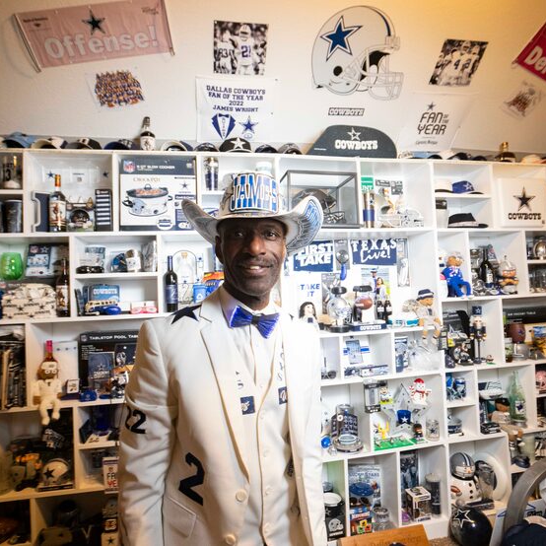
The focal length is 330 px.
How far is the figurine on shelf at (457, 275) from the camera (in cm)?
257.2
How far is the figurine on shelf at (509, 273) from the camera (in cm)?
266.6
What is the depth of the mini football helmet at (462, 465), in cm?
255.7
